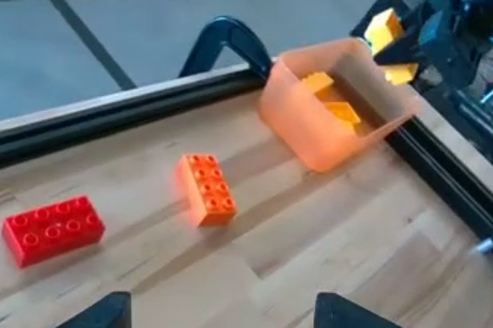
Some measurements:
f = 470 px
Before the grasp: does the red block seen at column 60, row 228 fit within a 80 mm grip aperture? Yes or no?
yes
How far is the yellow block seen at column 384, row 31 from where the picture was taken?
465 mm
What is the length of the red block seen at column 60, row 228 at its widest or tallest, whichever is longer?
63 mm
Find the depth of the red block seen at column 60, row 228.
329 mm
